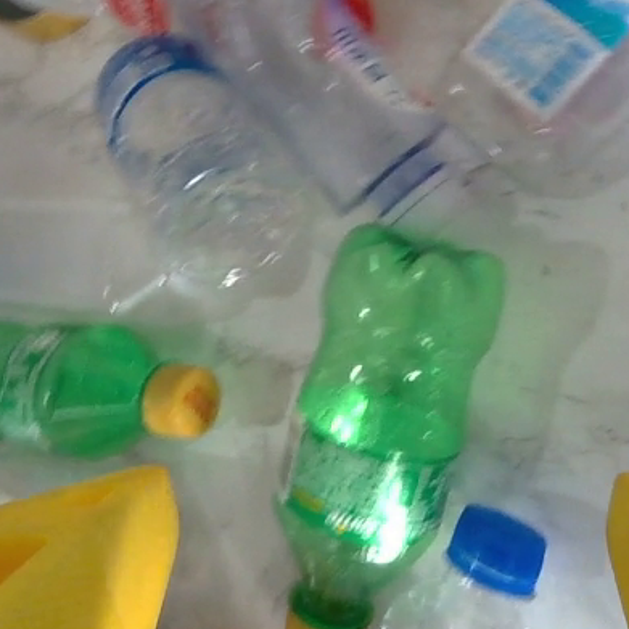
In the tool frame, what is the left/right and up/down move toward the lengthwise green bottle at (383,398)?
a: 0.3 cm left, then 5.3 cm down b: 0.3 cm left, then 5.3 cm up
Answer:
a
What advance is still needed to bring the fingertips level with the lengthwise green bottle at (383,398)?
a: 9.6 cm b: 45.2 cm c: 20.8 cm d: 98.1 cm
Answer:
a
